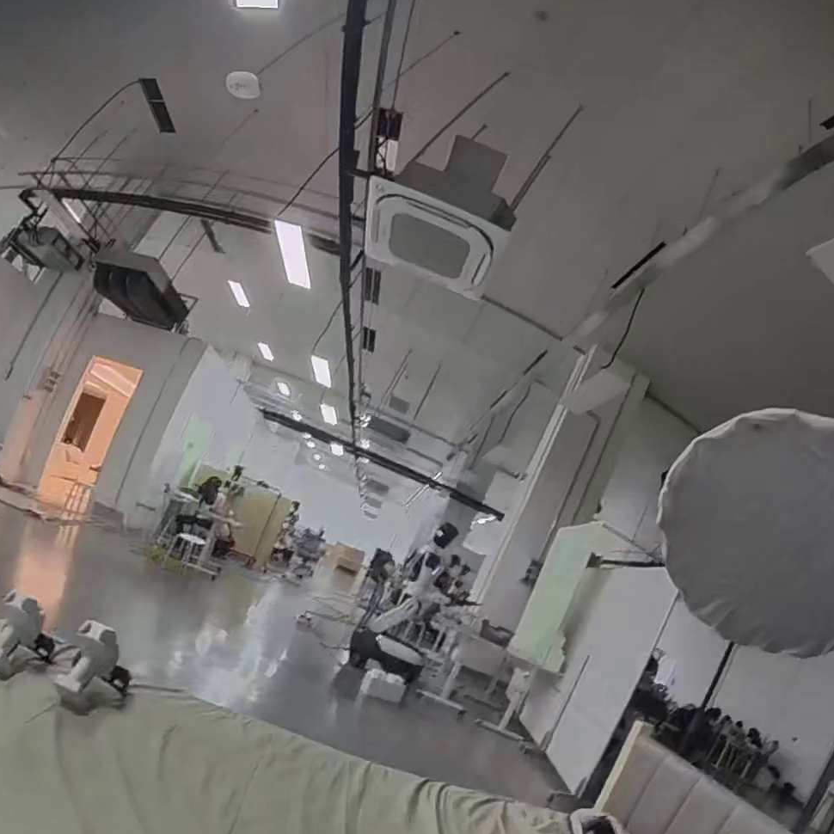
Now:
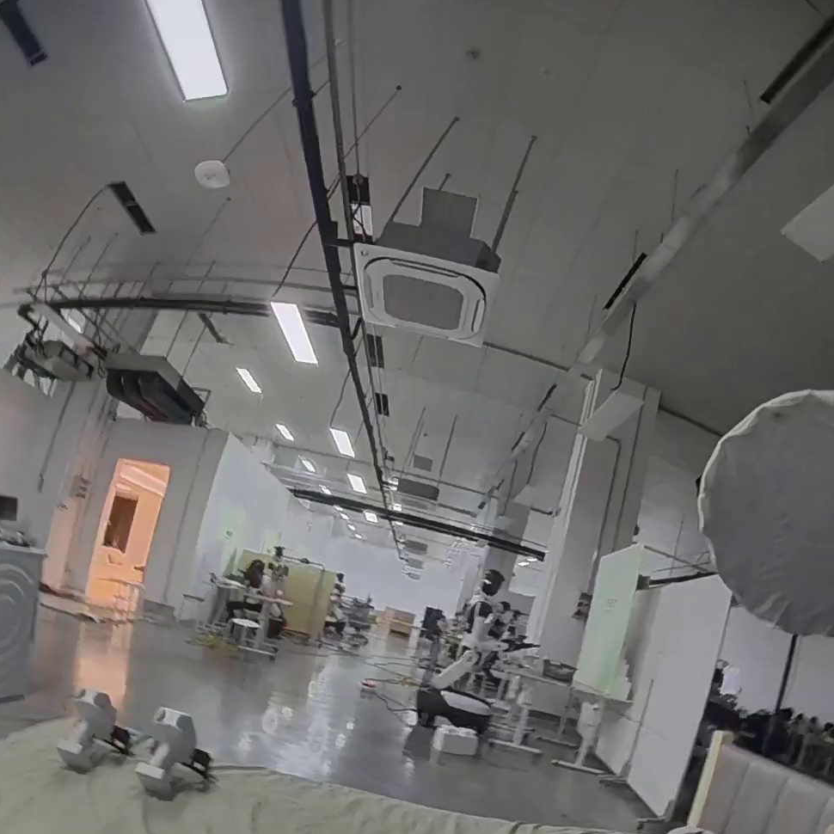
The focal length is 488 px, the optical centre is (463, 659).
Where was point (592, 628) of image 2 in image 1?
[537, 596]
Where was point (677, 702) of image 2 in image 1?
[606, 684]
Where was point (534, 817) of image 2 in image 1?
[446, 775]
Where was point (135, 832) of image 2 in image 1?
[46, 746]
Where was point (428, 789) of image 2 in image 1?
[348, 731]
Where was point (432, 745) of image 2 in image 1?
[359, 687]
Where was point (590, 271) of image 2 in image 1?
[606, 247]
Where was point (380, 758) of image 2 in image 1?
[306, 693]
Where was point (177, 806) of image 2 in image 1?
[91, 721]
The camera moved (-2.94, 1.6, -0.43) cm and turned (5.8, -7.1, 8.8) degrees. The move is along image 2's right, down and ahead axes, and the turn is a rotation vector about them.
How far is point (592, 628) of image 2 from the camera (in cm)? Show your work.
In image 1: (537, 596)
Lens distortion: small
Without the rotation = (537, 596) rotated by (-5.8, 7.1, -8.8) degrees = (592, 629)
Shift in y = 629 - 628 = 1 px, too small to triangulate
Estimated depth ~ 491.9 cm
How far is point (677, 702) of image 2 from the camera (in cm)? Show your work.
In image 1: (606, 684)
Lens distortion: too large to triangulate
Estimated depth ~ 331.4 cm
